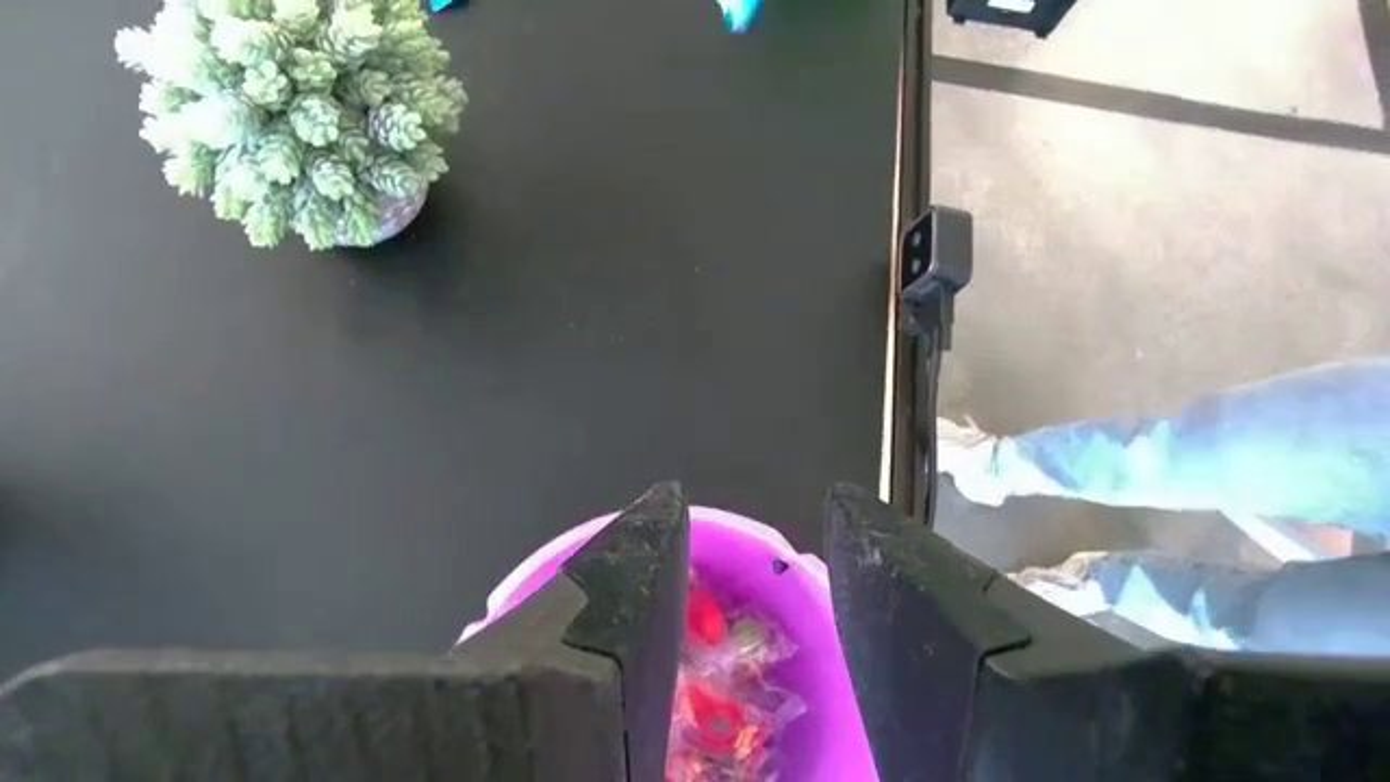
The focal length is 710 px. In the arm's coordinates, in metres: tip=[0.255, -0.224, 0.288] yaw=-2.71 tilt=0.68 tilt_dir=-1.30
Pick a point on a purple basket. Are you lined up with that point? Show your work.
Purple basket: at (804, 652)
Where the gripper would land, going straight down: (654, 599)
Offset right in the picture ≈ 0.072 m
Offset up in the picture ≈ -0.028 m
Picture right, in the arm's axes = (cos(yaw), sin(yaw)) = (cos(-2.71), sin(-2.71)) = (-0.908, -0.418)
Picture up, in the arm's axes = (-sin(yaw), cos(yaw)) = (0.418, -0.908)
Move = offset right * picture right + offset up * picture up = 0.072 * (-0.908, -0.418) + (-0.028) * (0.418, -0.908) = (-0.077, -0.005) m
Goal = tip + move = (0.255, -0.224) + (-0.077, -0.005) = (0.178, -0.229) m
Distance to move = sqrt((-0.077)^2 + (-0.005)^2) = 0.077 m
Lined up (within 0.02 m)? 0.077 >= 0.02, so no
